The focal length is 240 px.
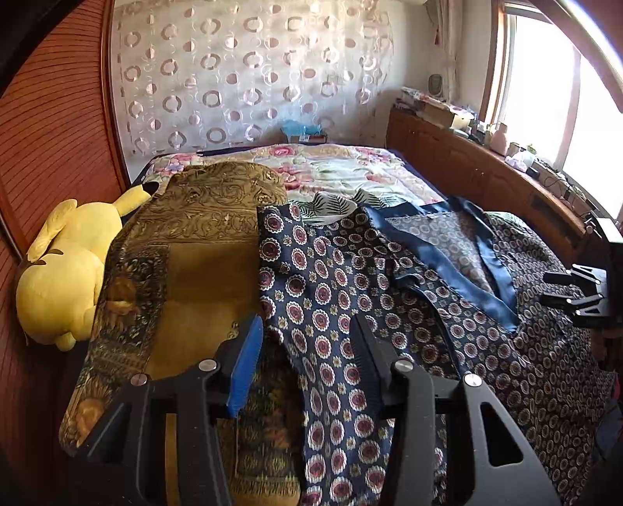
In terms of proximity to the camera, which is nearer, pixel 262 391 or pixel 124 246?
pixel 262 391

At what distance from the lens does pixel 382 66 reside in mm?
1448

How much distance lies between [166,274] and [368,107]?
2.153 m

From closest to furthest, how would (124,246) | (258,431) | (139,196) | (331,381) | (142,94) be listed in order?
(258,431) → (331,381) → (124,246) → (139,196) → (142,94)

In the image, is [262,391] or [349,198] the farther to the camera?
[349,198]

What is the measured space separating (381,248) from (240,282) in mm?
158

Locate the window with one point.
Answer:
(545, 78)

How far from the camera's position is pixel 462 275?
235 millimetres

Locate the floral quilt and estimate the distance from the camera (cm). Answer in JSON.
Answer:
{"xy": [343, 171], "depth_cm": 105.8}

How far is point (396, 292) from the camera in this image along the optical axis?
0.207m

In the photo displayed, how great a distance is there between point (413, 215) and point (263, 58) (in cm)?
177.5

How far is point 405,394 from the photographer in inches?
2.37

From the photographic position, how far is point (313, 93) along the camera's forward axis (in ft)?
5.133

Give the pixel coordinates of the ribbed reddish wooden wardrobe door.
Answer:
(46, 136)

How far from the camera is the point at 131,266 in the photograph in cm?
14.6

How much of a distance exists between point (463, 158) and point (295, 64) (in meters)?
1.386

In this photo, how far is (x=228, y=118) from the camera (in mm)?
1529

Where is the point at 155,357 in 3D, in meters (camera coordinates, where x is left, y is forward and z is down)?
(0.092, 0.118, 0.059)

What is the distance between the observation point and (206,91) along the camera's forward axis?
1.322 metres

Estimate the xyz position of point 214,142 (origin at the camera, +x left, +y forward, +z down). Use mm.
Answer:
(714, 1624, -935)
